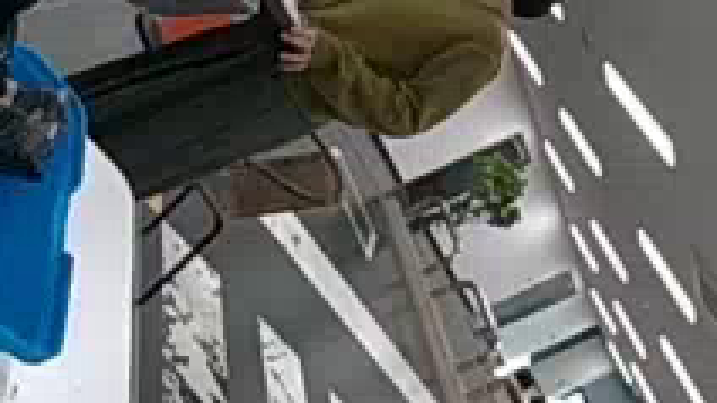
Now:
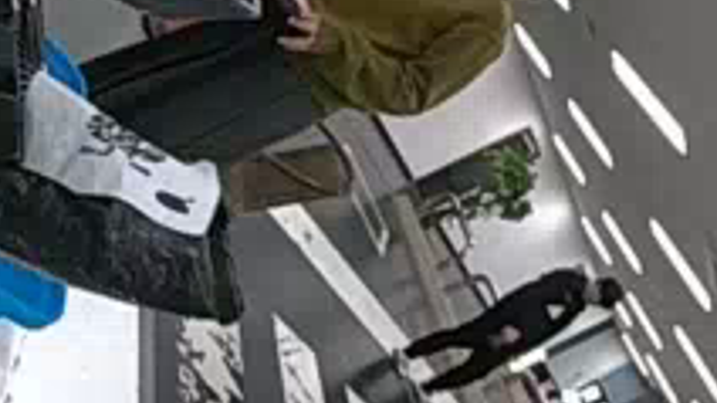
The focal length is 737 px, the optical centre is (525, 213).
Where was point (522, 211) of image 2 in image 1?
[510, 218]
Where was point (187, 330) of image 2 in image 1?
[173, 334]
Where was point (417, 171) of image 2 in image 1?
[407, 174]
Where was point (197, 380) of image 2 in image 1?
[181, 385]
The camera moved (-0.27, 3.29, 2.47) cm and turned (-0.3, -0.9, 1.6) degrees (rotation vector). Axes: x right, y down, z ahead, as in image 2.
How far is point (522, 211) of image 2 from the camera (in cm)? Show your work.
In image 1: (510, 218)
Lens distortion: small
Without the rotation = (510, 218) rotated by (0.3, 0.9, -1.6) degrees = (522, 214)
Shift in y = 214 - 211 = 3 px, too small to triangulate
Depth by eye ~ 939.7 cm
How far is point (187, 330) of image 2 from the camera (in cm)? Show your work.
In image 1: (173, 334)
Lens distortion: small
Without the rotation = (173, 334) rotated by (0.3, 0.9, -1.6) degrees = (191, 339)
Shift in y = 339 - 330 = 9 px, too small to triangulate
Depth by eye ~ 251.6 cm
